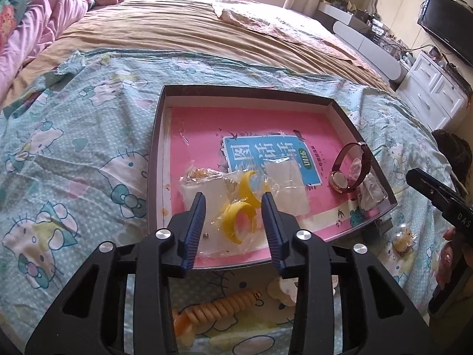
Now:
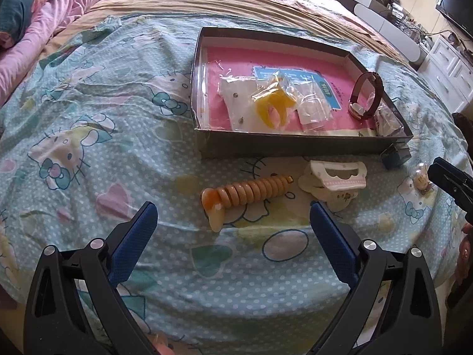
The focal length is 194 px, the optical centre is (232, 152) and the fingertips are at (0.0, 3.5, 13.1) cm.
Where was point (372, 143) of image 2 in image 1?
[351, 233]
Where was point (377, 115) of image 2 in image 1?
[361, 186]
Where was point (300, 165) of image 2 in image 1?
[270, 270]
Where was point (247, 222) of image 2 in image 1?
[218, 331]
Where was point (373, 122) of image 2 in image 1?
[355, 194]
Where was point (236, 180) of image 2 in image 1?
[204, 295]
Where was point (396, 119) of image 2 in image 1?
[380, 188]
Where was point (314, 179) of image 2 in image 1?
[282, 294]
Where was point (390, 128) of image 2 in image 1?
[373, 201]
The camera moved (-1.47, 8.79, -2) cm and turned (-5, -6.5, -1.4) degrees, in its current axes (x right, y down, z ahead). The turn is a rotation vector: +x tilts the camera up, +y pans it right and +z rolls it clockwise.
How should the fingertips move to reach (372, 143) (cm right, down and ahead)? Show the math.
Same point in image 1: (351, 233)
Lens distortion: too large to triangulate
Estimated depth ≈ 18.4 cm
Right of the camera ≈ 16.5 cm
Down from the camera ≈ -1.0 cm
From the fingertips = (right, down, depth) - fingertips = (16.5, -1.0, 18.4) - (0.0, 3.5, 13.1) = (16.5, -4.5, 5.3) cm
Between the fingers? no
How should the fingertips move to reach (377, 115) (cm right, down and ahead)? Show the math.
Same point in image 1: (361, 186)
Lens distortion: too large to triangulate
Estimated depth ≈ 22.2 cm
Right of the camera ≈ 21.4 cm
Down from the camera ≈ -5.5 cm
From the fingertips = (right, down, depth) - fingertips = (21.4, -5.5, 22.2) - (0.0, 3.5, 13.1) = (21.4, -9.0, 9.1) cm
Between the fingers? no
